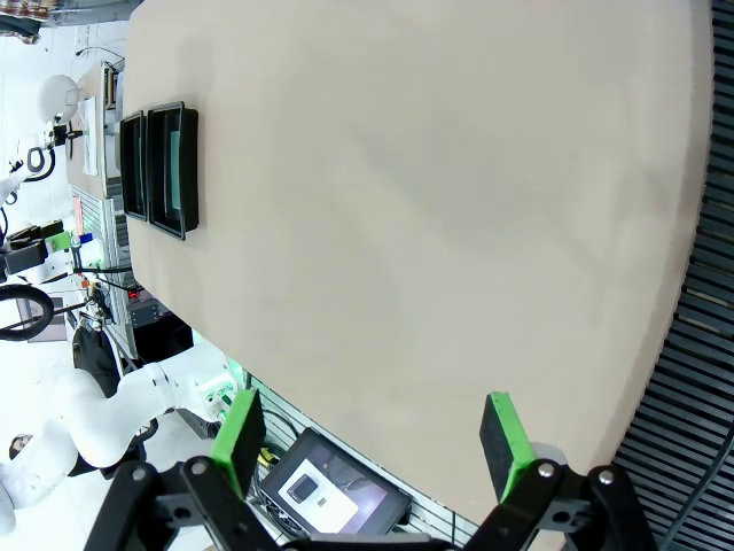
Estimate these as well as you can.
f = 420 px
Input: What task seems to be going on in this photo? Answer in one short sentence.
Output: No handling task is clearly under way; the gripper is open and holding nothing.
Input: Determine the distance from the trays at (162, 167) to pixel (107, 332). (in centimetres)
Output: Around 153.6 cm
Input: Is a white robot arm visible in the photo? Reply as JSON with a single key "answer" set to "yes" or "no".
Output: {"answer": "yes"}
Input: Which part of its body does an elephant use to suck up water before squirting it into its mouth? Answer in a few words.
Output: Its trunk
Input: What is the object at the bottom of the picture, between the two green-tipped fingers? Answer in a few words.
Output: A screen with a dark frame
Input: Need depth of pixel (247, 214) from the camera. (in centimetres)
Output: Around 45.2 cm
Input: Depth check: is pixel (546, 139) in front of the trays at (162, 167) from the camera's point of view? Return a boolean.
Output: True
